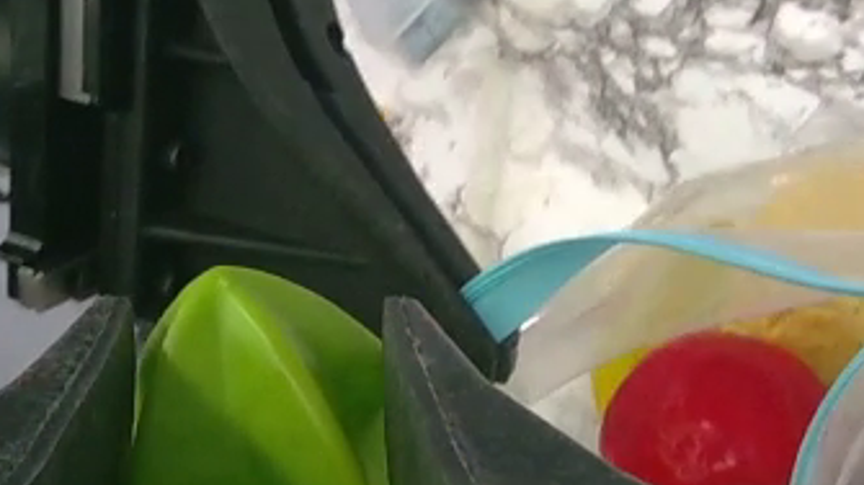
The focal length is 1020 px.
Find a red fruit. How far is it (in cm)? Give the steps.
Position in the image: (710, 414)
Opposite edges: (626, 381), (798, 450)
Size in the image = sqrt((798 - 626)^2 + (450 - 381)^2) = 185 px
Actual size ≈ 5.5 cm
Depth = focal length * actual size / size in the image = 1020 * 5.5 / 185 = 30.3 cm
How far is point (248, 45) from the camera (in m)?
0.201
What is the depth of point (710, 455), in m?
0.302
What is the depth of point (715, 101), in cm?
46.3
